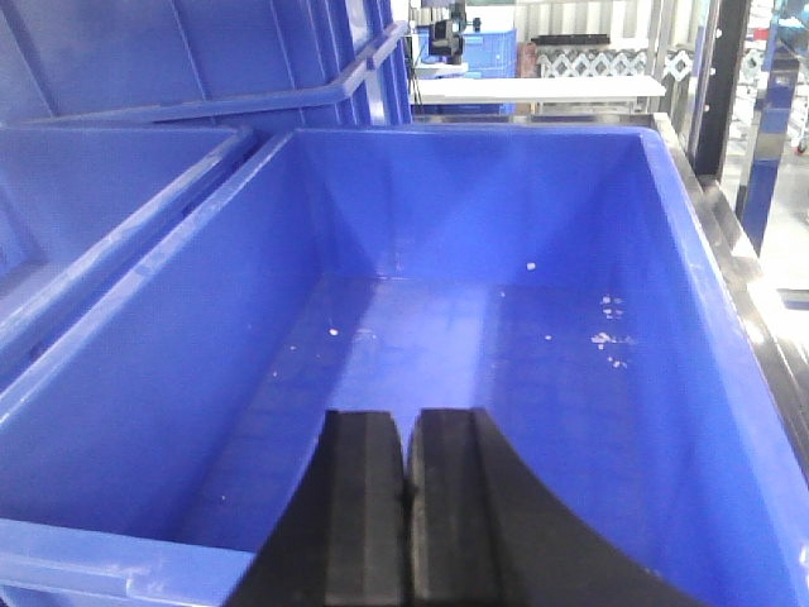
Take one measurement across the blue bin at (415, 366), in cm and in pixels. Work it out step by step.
True span ≈ 36.1 cm
Edges: (30, 366), (757, 366)
Span in pixels = 757 - 30 = 727 px
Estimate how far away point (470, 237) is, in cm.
64.3
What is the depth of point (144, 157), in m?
0.657
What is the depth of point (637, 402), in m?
0.491
